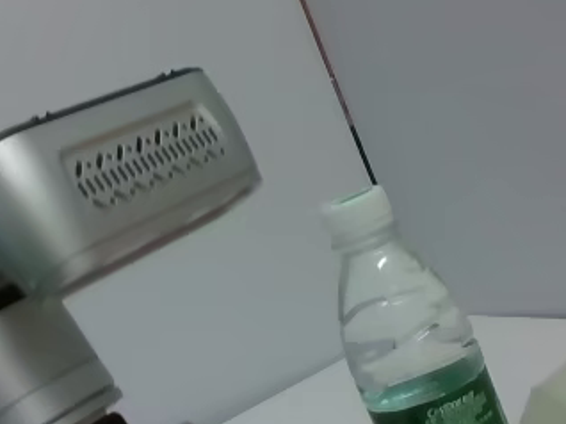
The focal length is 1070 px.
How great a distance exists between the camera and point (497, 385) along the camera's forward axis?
2.411ft

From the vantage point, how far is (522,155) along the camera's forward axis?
0.790m

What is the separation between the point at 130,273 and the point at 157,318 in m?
0.044

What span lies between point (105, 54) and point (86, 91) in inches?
1.37

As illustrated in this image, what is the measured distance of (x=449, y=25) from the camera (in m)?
0.801

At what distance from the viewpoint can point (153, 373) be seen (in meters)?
0.891

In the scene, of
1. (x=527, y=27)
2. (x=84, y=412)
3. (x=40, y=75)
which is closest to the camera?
(x=84, y=412)

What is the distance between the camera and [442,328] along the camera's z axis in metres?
0.492

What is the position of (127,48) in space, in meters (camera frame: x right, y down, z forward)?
(-0.127, -0.133, 0.885)

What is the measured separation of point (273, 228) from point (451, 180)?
160 mm

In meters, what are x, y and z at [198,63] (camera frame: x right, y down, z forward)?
(-0.071, -0.125, 0.908)

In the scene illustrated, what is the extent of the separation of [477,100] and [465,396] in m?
0.362

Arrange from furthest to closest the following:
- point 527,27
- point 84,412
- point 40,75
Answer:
1. point 40,75
2. point 527,27
3. point 84,412

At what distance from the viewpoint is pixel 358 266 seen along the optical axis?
1.634 feet

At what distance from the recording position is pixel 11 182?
0.297 m

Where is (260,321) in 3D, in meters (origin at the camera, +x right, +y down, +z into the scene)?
(-0.019, 0.095, 0.928)

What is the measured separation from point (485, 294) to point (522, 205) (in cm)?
11.3

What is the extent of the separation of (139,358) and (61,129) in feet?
1.971

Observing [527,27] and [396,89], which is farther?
[396,89]

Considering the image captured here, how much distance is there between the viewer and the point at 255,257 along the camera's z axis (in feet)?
3.041

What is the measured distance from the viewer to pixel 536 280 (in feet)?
2.730

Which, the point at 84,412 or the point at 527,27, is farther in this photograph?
the point at 527,27
